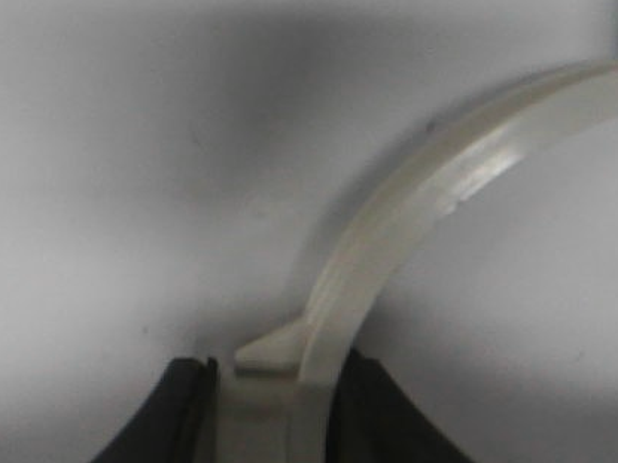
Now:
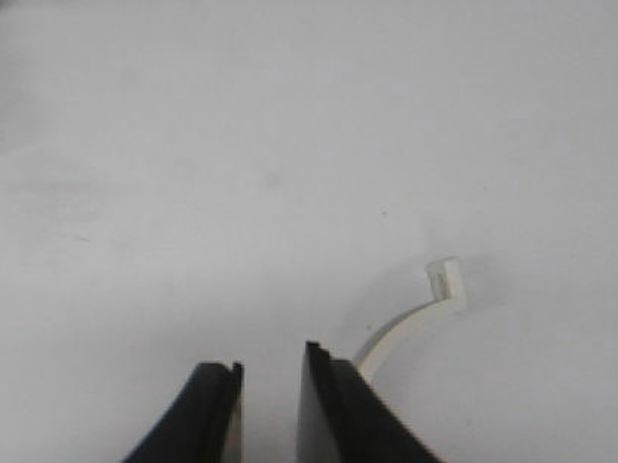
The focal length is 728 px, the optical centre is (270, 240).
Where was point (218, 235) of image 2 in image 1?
out of view
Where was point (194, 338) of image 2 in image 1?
[30, 67]
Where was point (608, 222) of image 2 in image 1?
out of view
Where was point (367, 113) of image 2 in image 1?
out of view
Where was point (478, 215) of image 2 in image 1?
out of view
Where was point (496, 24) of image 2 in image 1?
out of view
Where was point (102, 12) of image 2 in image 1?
out of view
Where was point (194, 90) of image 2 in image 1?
out of view
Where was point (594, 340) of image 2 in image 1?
out of view
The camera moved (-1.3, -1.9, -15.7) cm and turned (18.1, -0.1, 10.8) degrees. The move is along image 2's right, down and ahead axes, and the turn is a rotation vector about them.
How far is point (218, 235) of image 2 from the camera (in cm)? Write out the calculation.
In image 1: out of view, so can't triangulate
Estimated depth ~ 29.4 cm
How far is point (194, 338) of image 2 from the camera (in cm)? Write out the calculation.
In image 1: (30, 67)
Lens distortion: small
Without the rotation = (30, 67) rotated by (-18.1, 0.1, -10.8) degrees = (29, 346)
Parallax in x = 29 - 194 = -165 px
Pixels from centre = 29 - 270 = -241 px
Depth = (focal length * move right - pixels from centre * move ahead) / parallax = (728 * (-1.3) - (-241) * (-15.7)) / (-165) = (-946.4 - 3783.7) / (-165) = -4730.1 / (-165) = 28.7 cm
